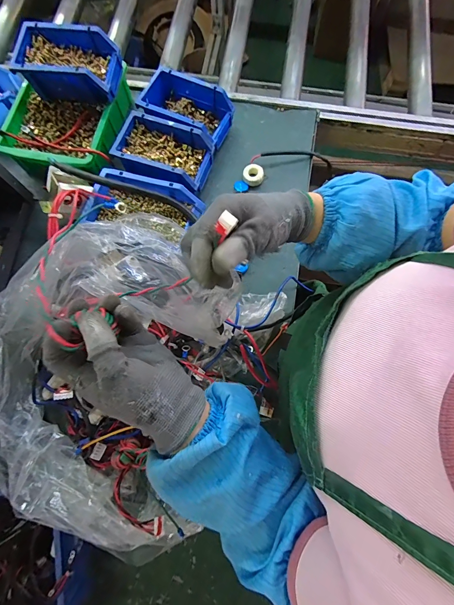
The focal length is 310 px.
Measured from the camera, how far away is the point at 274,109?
2.099 feet

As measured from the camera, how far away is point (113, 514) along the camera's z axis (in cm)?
40.8

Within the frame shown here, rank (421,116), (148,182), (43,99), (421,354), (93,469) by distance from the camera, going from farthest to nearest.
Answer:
(421,116) > (43,99) > (148,182) > (93,469) > (421,354)

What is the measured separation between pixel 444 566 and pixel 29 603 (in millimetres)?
1282

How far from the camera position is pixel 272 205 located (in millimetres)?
289

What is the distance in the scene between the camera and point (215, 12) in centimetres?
103.0

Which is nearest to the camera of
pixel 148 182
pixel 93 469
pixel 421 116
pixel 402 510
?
pixel 402 510

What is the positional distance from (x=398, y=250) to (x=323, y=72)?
1746mm

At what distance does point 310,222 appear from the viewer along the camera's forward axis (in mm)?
316

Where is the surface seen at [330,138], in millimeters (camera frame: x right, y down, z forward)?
(239, -380, 705)

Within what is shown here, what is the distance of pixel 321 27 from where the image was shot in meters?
1.420

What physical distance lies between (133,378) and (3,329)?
0.289m

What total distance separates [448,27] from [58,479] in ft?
7.607

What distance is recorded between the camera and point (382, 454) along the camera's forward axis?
0.197 metres

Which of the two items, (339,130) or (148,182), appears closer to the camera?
(148,182)

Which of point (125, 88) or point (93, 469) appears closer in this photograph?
point (93, 469)

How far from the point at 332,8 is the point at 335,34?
107mm

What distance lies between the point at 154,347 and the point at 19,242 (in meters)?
0.440

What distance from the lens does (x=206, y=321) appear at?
16.33 inches

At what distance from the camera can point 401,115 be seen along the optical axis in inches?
26.06

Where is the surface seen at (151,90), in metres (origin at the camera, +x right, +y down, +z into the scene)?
(-0.147, -0.414, 0.594)

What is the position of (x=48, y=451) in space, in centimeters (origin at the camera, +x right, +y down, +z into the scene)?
(-24.8, 20.6, 43.7)
